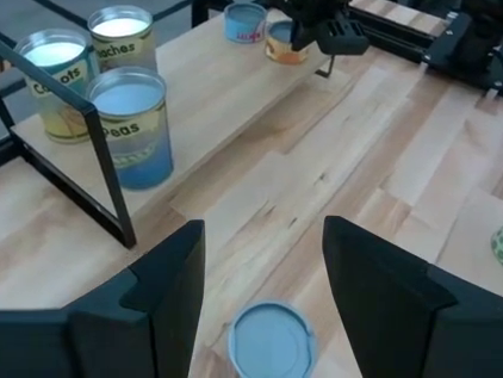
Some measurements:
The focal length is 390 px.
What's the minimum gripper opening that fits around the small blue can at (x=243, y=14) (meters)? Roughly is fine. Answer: about 0.06 m
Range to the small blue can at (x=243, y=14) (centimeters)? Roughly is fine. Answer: about 58 cm
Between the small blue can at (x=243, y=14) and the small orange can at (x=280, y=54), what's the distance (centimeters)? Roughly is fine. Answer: about 10 cm
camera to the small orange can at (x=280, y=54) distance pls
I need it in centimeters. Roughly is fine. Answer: about 54 cm
